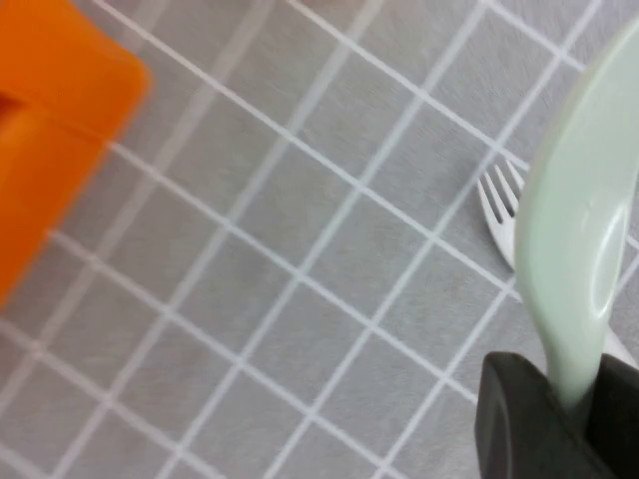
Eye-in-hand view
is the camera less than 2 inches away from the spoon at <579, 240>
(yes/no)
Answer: No
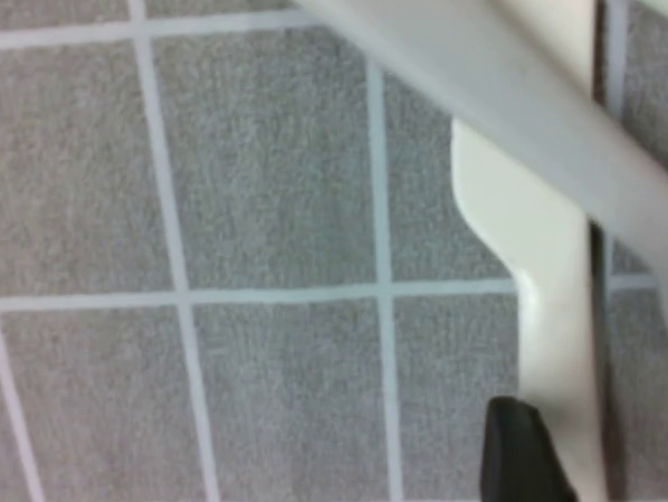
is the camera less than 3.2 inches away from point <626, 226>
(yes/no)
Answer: No
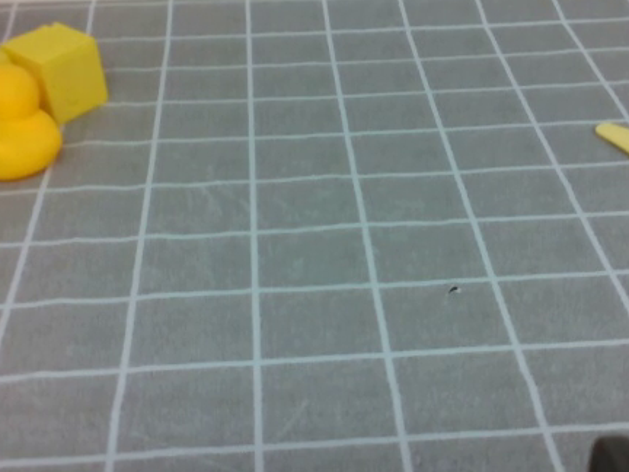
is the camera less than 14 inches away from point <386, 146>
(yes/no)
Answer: No
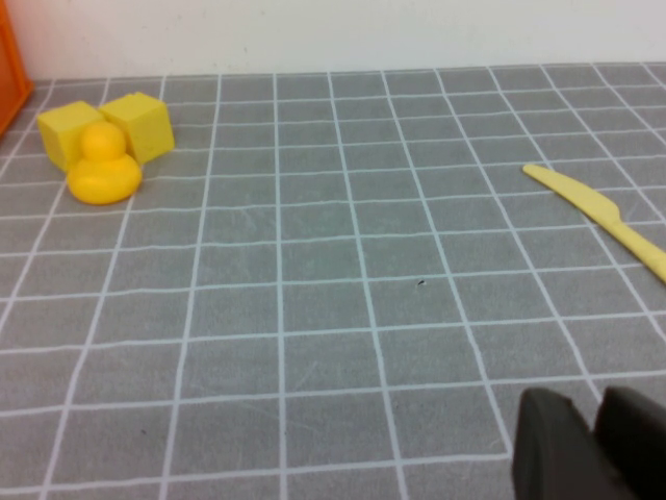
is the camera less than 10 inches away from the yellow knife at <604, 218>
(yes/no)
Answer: No
